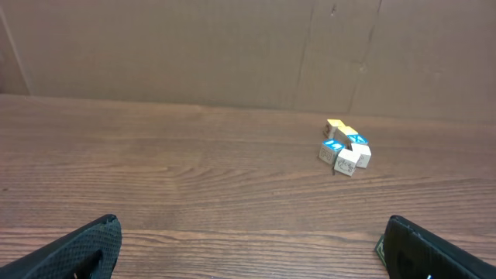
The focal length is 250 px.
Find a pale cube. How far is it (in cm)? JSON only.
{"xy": [349, 157], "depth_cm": 40.4}
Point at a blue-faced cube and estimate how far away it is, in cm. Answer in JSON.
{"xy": [333, 146], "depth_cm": 42.9}
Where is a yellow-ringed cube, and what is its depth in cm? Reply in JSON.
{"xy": [335, 123], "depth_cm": 50.8}
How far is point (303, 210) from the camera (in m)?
0.334
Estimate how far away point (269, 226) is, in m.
0.306
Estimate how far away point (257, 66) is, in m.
0.579
